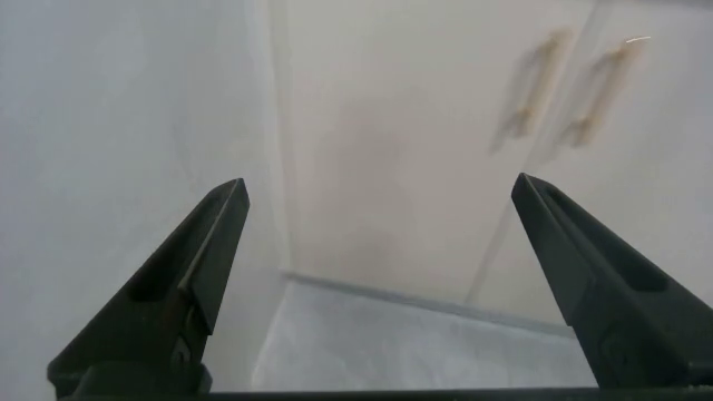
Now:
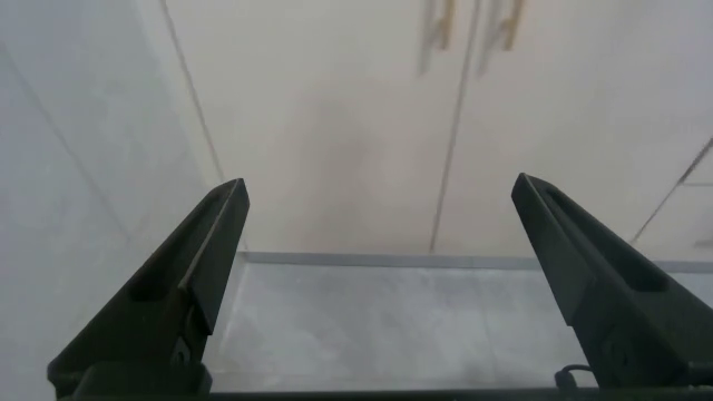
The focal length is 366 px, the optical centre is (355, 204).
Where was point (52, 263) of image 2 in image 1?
hidden
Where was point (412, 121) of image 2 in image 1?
[476, 190]
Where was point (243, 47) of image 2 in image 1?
[337, 108]
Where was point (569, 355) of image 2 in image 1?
out of view
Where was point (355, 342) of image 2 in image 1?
[383, 378]
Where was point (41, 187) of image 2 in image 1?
[170, 224]
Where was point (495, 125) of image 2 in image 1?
hidden
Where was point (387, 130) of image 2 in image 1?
[450, 194]
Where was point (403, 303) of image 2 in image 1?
[433, 347]
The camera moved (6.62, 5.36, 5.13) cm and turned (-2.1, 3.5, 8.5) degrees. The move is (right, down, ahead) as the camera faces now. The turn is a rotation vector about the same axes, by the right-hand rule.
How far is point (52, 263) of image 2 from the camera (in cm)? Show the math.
Match in image 1: hidden, so can't triangulate
Estimated depth ≈ 34.1 cm
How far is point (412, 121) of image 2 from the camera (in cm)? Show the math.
Match in image 1: (476, 190)
Lens distortion: small
Without the rotation = (476, 190) rotated by (2.1, -3.5, -8.5) degrees = (448, 161)
Disparity in y = 161 − 121 = 40 px
Pixels from centre = 161 − 204 = -43 px
Depth = (focal length × move down − pixels from centre × move ahead) / disparity = (366 × 5.36 − (-43) × 5.13) / 40 = (1961.76 − (-220.59)) / 40 = 2182.35 / 40 = 54.6 cm
